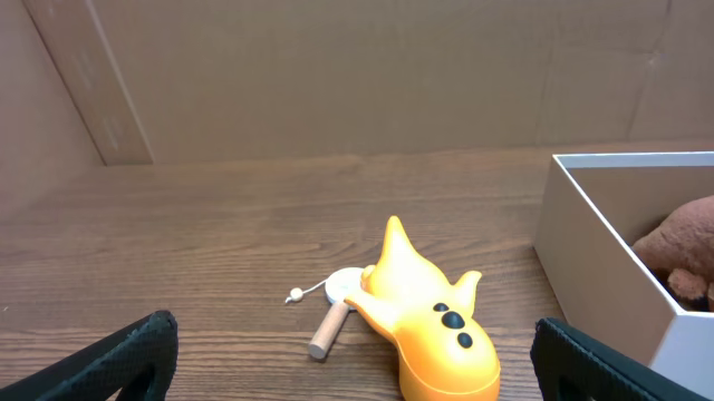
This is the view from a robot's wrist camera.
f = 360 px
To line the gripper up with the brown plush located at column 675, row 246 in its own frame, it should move 258 millimetres to the right and 89 millimetres down.
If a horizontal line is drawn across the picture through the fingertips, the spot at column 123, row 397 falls below it.
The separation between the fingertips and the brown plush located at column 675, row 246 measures 324 millimetres.
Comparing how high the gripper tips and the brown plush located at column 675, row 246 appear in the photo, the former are lower.
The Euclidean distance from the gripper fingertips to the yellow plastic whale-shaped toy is 156 millimetres.
